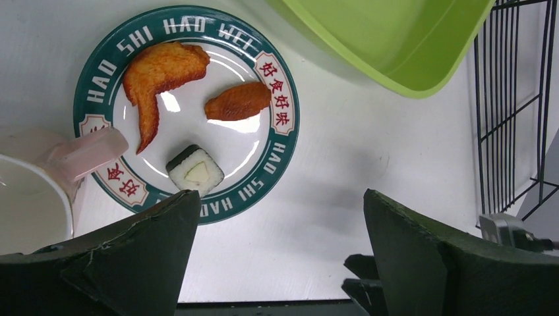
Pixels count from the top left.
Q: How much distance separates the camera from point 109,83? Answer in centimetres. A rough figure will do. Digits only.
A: 23
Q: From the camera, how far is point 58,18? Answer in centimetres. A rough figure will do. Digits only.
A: 21
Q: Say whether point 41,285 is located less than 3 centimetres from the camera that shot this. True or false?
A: false
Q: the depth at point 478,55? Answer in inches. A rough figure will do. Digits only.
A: 17
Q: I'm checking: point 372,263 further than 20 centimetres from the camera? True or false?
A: true
